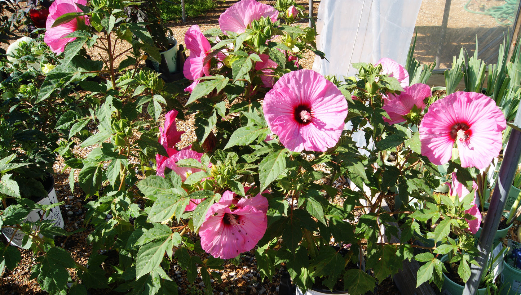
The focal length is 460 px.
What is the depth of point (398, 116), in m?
1.24
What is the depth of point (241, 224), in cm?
112.4
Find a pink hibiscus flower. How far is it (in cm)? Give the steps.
Position in the image: (305, 111)
Endpoints: (275, 83), (338, 141)
Span in pixels = sqrt((338 - 275)**2 + (141 - 83)**2) = 86 px
Physical span ~ 19.5 cm
Depth = focal length * physical span / span in pixels = 460 * 19.5 / 86 = 104.3 cm
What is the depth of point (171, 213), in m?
1.07
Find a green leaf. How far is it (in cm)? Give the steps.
Position in the image: (245, 135)
Endpoints: (224, 147), (266, 127)
Span in pixels = sqrt((266 - 224)**2 + (147 - 127)**2) = 47 px
Physical span ~ 11.0 cm
Depth = focal length * physical span / span in pixels = 460 * 11.0 / 47 = 107.7 cm
